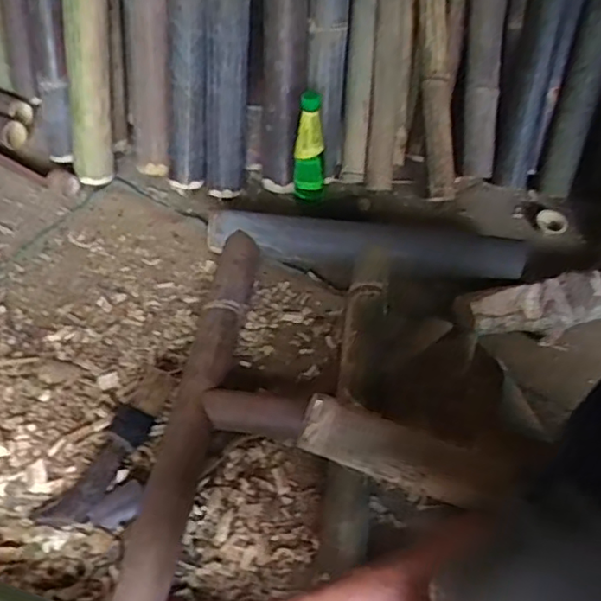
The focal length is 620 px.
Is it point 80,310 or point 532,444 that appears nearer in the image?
point 532,444

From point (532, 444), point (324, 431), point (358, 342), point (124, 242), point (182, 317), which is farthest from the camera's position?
point (124, 242)

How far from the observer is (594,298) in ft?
2.967

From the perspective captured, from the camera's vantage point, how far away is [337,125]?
108.2 cm

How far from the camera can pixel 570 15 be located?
1064 mm

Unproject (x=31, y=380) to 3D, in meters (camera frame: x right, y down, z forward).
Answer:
(-0.378, 0.112, 0.866)

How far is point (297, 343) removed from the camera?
0.912 m

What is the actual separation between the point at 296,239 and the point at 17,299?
0.444 meters

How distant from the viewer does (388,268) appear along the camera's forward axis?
96.6cm

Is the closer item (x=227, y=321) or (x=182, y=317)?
(x=227, y=321)

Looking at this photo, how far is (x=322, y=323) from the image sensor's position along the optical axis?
93.5 centimetres

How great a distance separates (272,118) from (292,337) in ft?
1.268

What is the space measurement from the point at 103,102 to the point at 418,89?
0.543m

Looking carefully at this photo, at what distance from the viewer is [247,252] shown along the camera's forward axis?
0.977 metres

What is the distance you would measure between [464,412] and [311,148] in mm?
483

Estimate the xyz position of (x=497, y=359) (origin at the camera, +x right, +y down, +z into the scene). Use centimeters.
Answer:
(28.7, 8.6, 89.7)

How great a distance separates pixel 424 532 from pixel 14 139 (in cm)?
102.1

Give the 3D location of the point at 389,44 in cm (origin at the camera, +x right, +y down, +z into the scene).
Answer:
(15.8, -45.5, 109.4)

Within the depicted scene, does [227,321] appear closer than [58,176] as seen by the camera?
Yes

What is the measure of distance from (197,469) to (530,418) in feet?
1.428

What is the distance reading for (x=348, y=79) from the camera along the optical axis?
42.43 inches

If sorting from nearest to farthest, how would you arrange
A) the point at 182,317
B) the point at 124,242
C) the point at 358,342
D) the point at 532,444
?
1. the point at 532,444
2. the point at 358,342
3. the point at 182,317
4. the point at 124,242

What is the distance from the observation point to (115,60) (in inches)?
42.54
